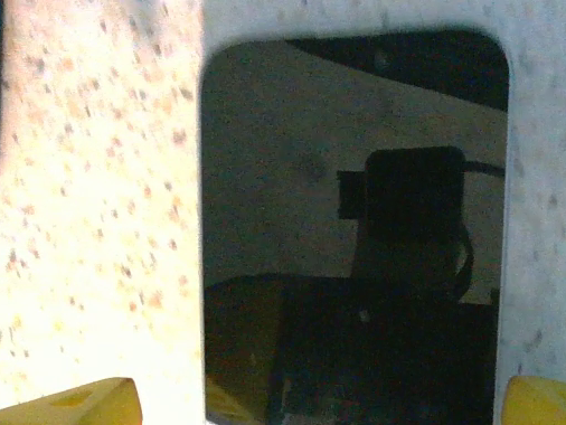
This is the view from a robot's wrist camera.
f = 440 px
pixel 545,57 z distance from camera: 99mm
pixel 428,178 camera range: 105mm
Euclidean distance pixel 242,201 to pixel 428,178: 48mm
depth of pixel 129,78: 123mm
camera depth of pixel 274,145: 114mm
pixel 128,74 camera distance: 123mm
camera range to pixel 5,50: 132mm
